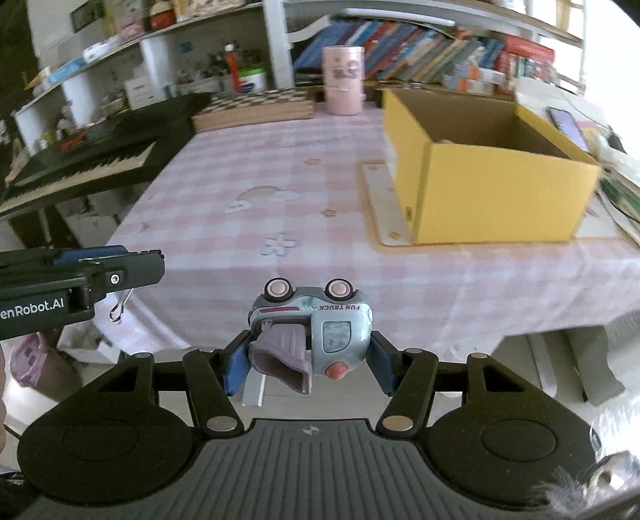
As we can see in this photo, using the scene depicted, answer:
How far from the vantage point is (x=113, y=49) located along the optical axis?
61.8 centimetres

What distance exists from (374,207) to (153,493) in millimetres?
358

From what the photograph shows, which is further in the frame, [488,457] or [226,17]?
[226,17]

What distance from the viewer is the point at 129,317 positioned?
0.409 meters

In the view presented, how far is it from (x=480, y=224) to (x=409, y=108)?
0.712ft

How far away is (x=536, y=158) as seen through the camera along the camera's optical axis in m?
0.211

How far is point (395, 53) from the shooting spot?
2.136 ft

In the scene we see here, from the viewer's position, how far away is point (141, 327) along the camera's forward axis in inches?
17.01

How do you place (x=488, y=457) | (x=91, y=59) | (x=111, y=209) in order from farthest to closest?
(x=111, y=209)
(x=91, y=59)
(x=488, y=457)

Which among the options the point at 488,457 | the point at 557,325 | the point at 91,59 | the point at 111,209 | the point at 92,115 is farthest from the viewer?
the point at 111,209

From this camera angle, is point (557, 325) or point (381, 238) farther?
point (557, 325)

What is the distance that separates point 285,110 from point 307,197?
0.330 m

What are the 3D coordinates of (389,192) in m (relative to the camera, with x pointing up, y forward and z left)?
(0.096, 0.376, -0.107)

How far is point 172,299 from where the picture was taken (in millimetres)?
361

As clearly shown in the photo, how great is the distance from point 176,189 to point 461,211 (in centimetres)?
41.7

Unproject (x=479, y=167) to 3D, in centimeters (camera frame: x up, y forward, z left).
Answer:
(8.9, 23.0, -15.6)

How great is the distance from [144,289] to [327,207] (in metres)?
0.261

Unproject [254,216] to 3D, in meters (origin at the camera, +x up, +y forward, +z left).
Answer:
(0.061, 0.368, 0.068)

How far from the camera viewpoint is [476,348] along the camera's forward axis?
639mm

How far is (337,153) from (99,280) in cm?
42.9

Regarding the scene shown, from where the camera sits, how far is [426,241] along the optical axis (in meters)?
0.302

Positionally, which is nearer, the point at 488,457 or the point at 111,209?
the point at 488,457

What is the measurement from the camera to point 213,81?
795mm
